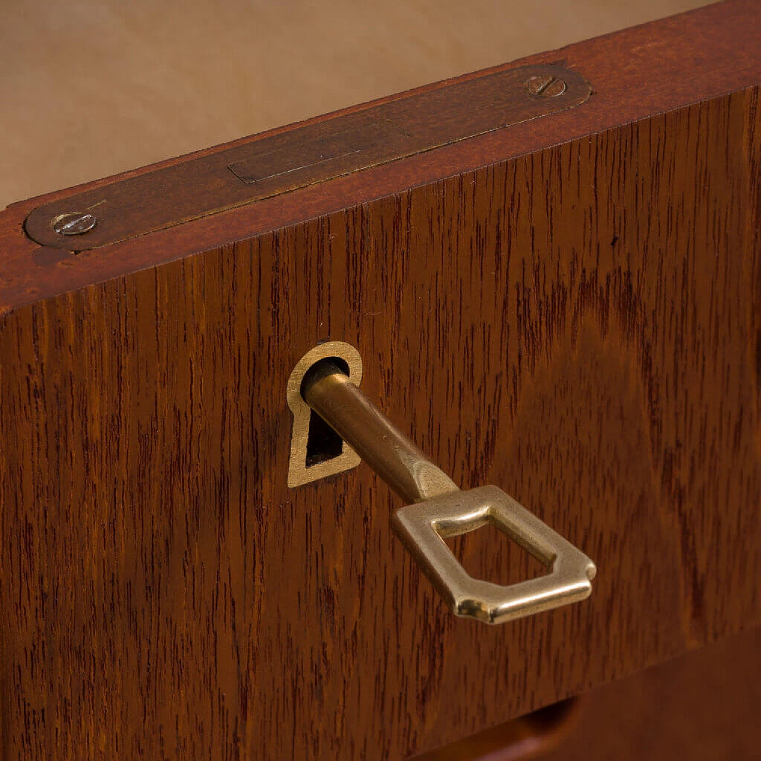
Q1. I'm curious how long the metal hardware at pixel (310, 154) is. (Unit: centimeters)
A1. about 7.3 cm

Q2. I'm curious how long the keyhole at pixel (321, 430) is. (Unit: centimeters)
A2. about 1.4 cm

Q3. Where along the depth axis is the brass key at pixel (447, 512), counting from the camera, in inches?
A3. about 10.1 in

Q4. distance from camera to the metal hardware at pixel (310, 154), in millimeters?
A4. about 283 mm

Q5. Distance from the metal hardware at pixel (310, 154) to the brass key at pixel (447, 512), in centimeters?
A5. about 5.4 cm

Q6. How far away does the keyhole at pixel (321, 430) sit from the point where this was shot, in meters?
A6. about 0.293 m

